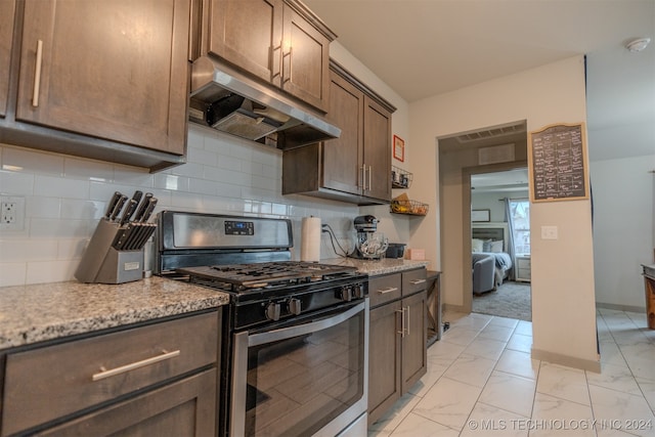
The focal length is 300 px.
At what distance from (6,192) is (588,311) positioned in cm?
367

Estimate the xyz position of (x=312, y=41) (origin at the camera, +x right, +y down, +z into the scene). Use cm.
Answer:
(-8, -100, 170)

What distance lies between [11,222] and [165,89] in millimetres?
696

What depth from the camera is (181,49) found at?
1179 mm

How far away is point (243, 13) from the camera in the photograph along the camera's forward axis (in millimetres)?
1333

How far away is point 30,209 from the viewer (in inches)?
42.1

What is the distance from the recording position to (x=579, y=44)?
2451 millimetres

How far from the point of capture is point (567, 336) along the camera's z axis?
101 inches

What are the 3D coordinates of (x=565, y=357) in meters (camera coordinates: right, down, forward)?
(2.03, 1.18, 2.56)

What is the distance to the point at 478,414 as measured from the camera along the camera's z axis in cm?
184

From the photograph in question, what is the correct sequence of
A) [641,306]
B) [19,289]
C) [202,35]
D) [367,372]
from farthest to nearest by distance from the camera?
[641,306], [367,372], [202,35], [19,289]

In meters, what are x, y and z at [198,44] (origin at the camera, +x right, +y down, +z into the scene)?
(-0.52, -0.70, 1.22)

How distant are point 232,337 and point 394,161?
268 centimetres

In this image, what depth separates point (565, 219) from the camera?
2.61m

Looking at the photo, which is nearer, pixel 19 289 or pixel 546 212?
pixel 19 289

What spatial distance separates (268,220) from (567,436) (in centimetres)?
207

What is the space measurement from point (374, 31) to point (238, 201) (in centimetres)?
175

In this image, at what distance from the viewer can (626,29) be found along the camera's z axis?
227 centimetres

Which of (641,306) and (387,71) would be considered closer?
(387,71)

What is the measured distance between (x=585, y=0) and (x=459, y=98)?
1.31m

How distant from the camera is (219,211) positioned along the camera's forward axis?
163cm

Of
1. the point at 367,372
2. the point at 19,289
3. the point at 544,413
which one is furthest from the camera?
the point at 544,413

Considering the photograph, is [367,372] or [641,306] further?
[641,306]
